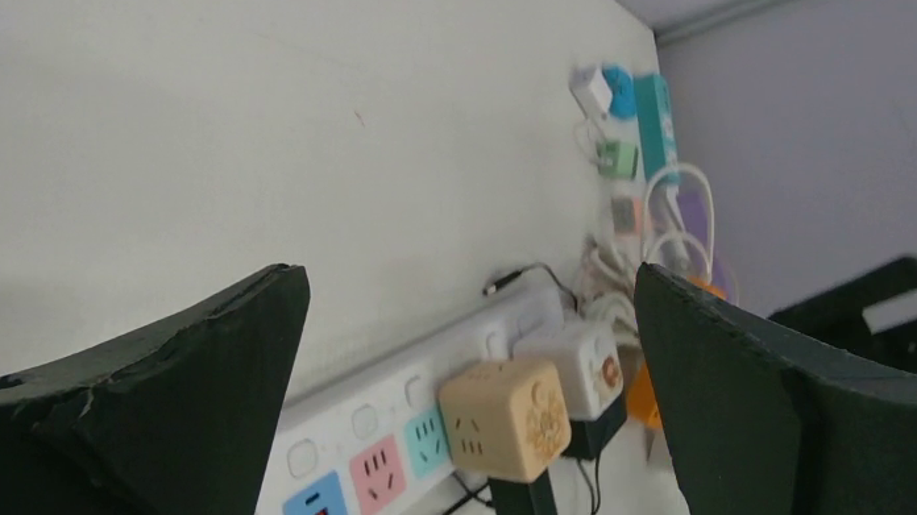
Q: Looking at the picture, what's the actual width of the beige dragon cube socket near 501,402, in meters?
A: 0.078 m
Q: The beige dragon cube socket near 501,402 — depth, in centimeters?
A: 34.9 cm
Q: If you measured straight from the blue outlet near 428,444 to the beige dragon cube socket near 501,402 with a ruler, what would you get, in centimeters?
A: 6.0 cm
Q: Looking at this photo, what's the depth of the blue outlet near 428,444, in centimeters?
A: 37.0 cm
